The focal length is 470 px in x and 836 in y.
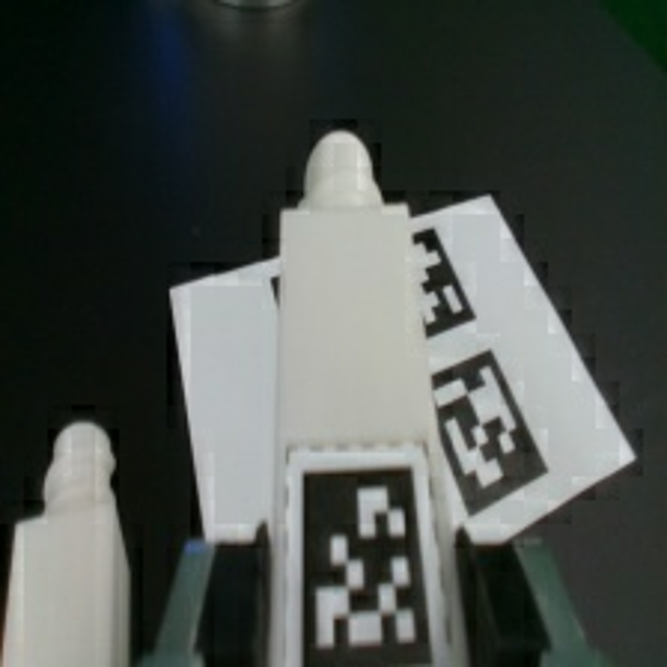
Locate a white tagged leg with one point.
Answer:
(343,329)

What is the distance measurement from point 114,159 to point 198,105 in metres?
0.061

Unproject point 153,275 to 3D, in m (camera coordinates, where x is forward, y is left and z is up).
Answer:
(0.254, 0.100, 0.016)

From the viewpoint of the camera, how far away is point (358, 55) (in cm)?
38.4

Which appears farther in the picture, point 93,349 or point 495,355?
point 495,355

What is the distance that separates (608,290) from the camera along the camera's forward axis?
0.299m

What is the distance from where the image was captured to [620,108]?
0.404 meters

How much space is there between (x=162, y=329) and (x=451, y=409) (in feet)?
0.490

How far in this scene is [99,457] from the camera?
0.592 feet

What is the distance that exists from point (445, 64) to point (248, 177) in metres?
0.190

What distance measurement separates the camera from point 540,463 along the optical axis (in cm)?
23.6

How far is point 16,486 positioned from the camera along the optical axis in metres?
0.195

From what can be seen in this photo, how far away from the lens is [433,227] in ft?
0.995

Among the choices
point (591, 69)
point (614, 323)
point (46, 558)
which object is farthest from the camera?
point (591, 69)

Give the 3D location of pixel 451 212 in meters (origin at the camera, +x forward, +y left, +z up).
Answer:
(0.312, -0.075, 0.043)

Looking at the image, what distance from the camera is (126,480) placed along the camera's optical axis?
0.202 metres

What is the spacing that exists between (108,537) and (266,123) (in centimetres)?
20.7

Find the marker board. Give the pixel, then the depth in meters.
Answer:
(492,373), 0.256 meters

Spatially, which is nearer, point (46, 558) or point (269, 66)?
point (46, 558)
